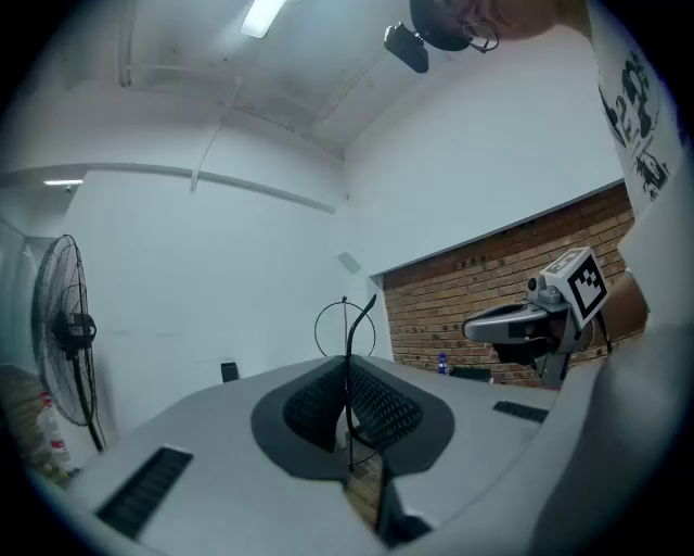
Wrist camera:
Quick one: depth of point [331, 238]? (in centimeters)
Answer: about 167.0 cm
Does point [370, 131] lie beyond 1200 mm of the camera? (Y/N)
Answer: Y
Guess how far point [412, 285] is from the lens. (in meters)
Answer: about 1.435 m
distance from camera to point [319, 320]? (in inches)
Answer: about 52.2 in
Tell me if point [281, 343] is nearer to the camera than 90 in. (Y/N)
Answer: Y
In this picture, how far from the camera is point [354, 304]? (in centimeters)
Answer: about 160.7 cm
